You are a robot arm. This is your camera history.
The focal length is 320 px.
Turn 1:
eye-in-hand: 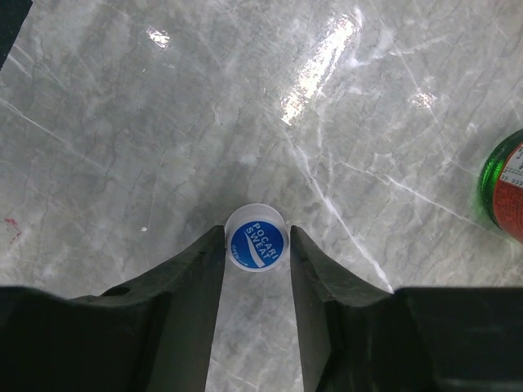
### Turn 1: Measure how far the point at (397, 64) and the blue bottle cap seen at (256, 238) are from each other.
0.101 metres

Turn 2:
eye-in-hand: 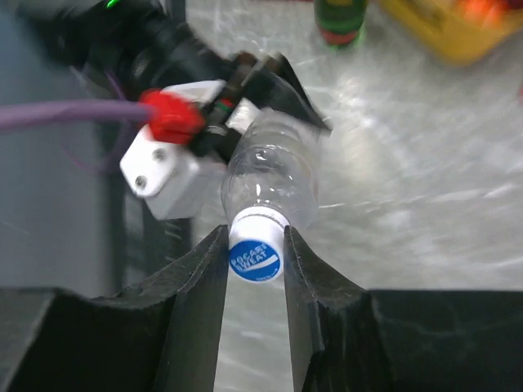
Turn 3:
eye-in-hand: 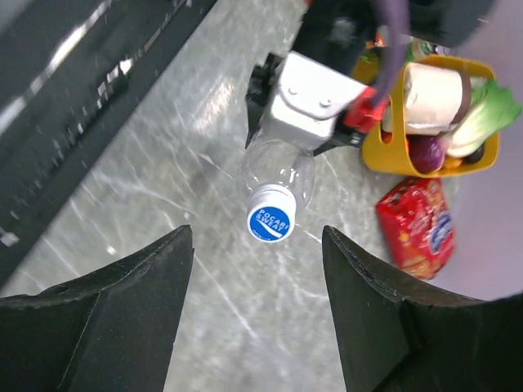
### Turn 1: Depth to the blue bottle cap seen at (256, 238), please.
0.143 metres

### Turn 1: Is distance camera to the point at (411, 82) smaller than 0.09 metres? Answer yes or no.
No

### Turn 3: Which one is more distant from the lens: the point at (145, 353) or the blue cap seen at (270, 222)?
The blue cap seen at (270, 222)

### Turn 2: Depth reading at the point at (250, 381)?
0.448 metres

